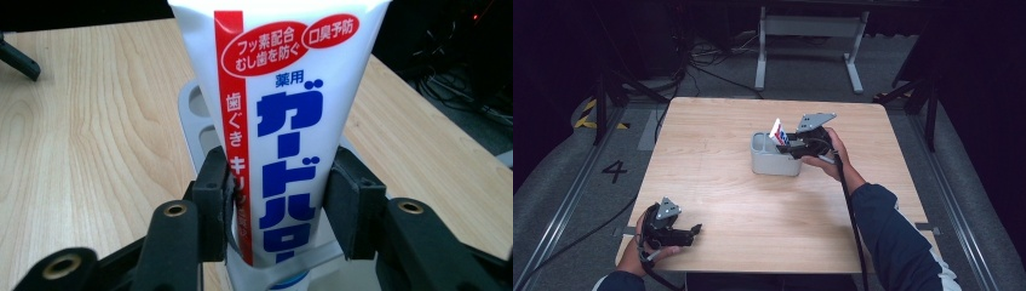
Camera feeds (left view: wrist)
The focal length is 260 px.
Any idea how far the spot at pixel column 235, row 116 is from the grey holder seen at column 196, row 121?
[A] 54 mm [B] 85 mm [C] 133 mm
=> [A]
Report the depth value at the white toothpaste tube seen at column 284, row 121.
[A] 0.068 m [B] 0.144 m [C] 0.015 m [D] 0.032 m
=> [A]
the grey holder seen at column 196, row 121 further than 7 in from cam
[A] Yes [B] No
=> [B]
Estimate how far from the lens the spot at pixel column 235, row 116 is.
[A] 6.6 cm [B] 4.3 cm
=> [A]
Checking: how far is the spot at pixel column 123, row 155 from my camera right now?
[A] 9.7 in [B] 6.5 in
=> [A]
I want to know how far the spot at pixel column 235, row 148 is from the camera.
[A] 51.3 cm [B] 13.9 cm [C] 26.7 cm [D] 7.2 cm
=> [D]
